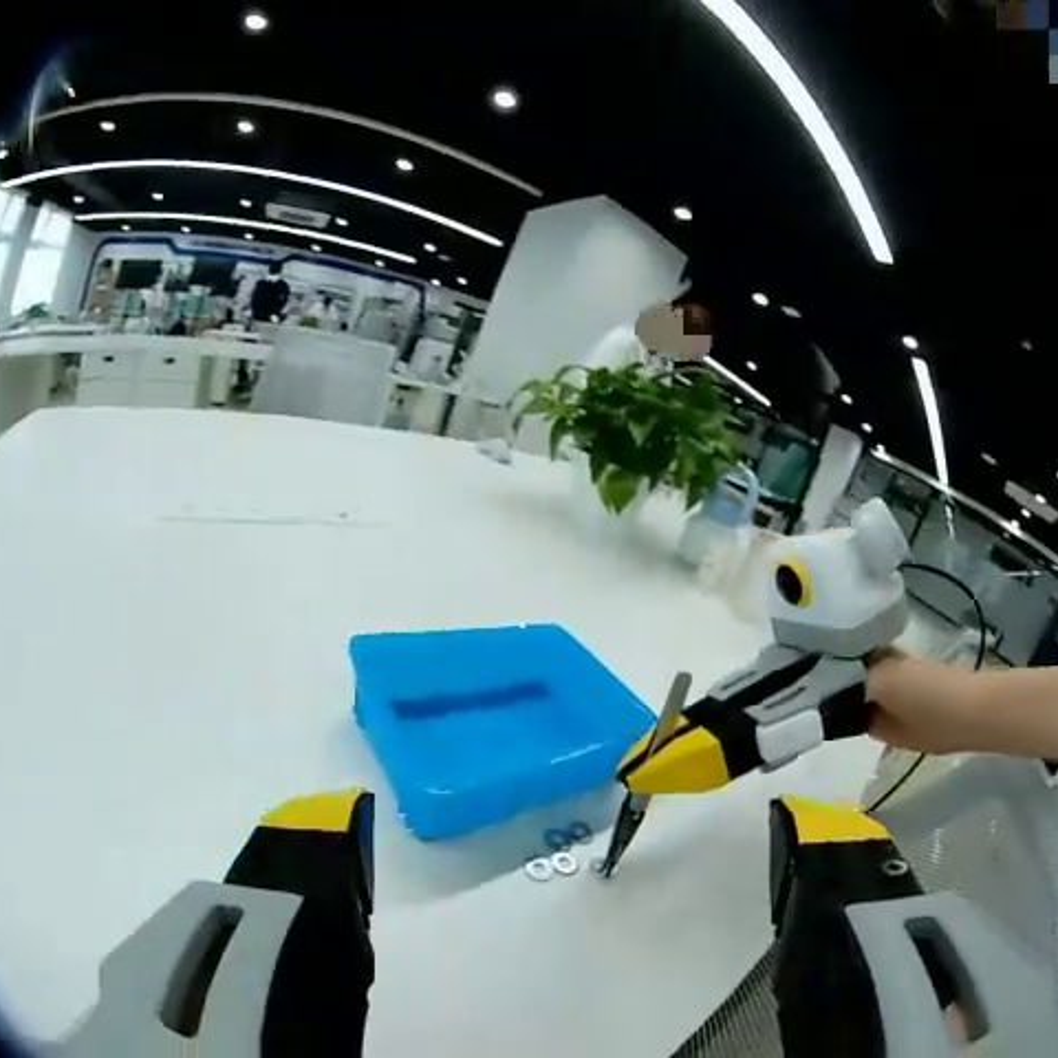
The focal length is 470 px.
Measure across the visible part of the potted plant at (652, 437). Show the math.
True size ~ 31.9 cm
Endpoints: (548, 441), (729, 435)
Apparent size = sqrt((729 - 548)**2 + (441 - 435)**2) = 181 px
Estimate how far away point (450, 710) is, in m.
0.302
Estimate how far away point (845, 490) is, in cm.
485.0
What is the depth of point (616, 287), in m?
2.887
